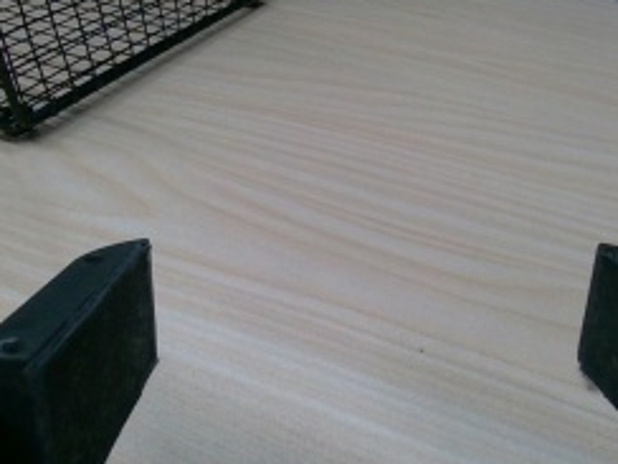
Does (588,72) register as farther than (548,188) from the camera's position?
Yes

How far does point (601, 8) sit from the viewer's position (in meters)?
0.37

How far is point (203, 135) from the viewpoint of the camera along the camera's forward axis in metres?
0.23

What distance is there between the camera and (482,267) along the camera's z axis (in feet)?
0.59

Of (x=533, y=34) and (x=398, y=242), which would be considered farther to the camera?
(x=533, y=34)

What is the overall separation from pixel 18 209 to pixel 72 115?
2.49 inches

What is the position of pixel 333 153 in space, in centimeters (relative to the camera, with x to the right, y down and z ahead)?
(1.0, -3.2, 22.6)

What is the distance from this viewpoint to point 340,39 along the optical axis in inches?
12.25

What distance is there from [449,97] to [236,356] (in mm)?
176

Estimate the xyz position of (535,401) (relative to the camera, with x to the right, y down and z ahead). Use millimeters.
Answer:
(60, 45, 145)

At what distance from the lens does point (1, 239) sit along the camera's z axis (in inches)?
7.07

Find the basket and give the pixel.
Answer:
(16, 11)

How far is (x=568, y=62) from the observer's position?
0.31 metres

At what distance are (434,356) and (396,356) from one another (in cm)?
1.1

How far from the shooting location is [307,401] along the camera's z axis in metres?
0.14

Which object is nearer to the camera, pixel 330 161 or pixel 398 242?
pixel 398 242

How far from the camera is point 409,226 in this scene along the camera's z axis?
0.19m

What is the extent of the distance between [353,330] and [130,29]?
0.761 ft
